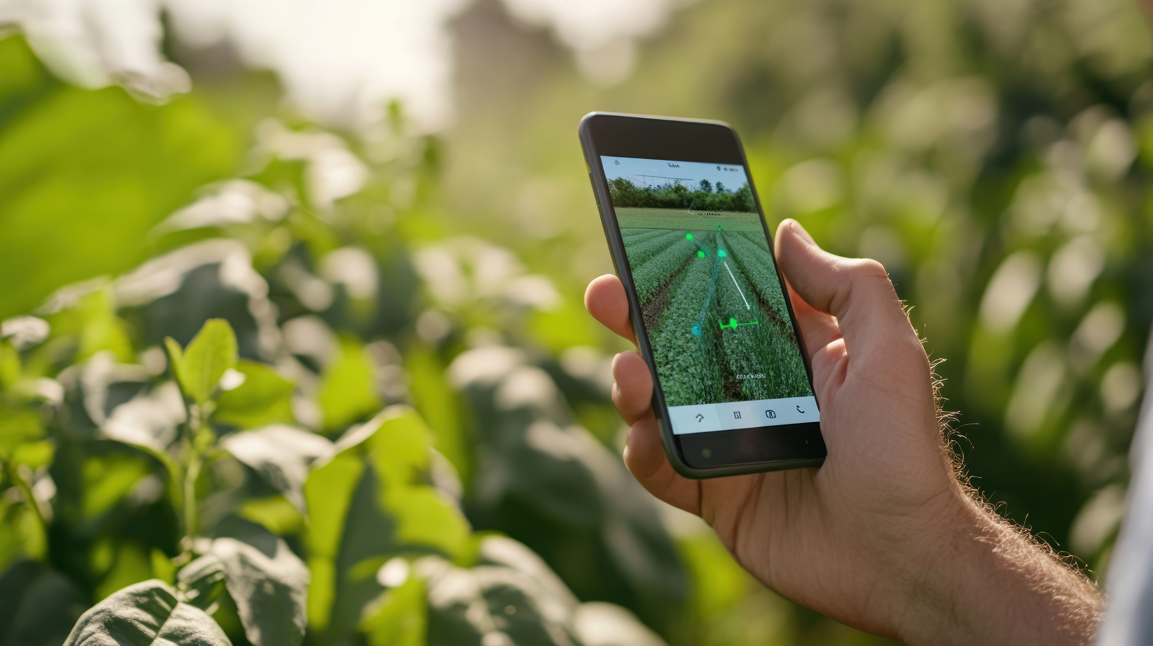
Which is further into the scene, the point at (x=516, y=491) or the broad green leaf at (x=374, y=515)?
The point at (x=516, y=491) is the farther one.

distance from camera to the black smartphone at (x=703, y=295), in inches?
16.7 in, roughly.

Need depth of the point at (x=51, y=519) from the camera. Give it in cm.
Its depth is about 34.7 cm.

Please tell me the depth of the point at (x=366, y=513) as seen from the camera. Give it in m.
I'd estimate 0.356 m.

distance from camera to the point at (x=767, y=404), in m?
The depth is 0.417 m.

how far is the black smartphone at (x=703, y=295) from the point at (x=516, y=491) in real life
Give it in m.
Estimated: 0.139 m.

